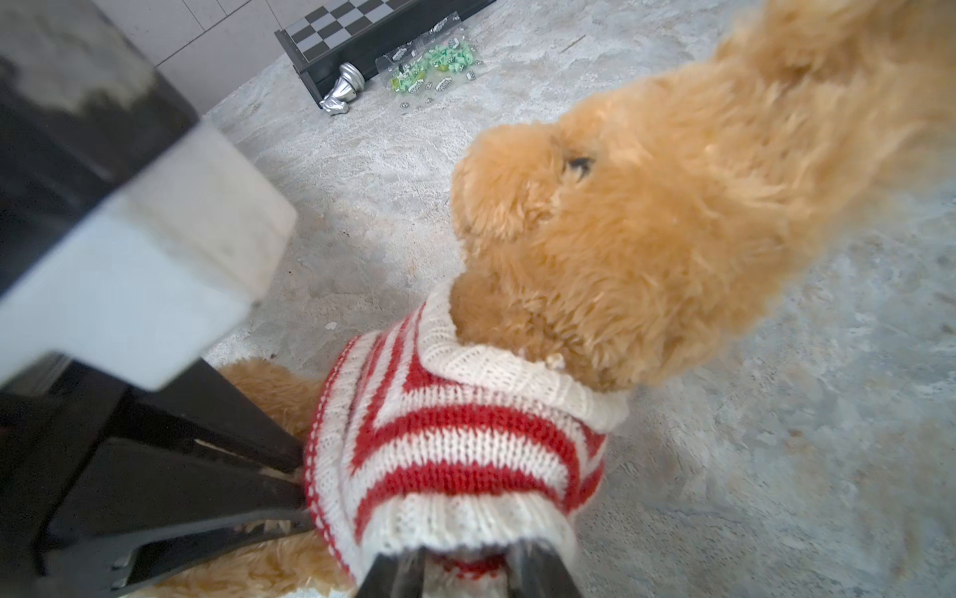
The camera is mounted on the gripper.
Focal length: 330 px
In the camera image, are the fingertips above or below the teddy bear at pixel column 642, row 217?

below

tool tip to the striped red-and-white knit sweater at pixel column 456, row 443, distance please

roughly 0.029 m

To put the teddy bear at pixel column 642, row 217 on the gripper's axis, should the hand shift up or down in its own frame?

up

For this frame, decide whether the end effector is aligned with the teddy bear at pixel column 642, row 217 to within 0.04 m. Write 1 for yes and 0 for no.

0

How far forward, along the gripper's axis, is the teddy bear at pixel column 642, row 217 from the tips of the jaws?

roughly 0.028 m

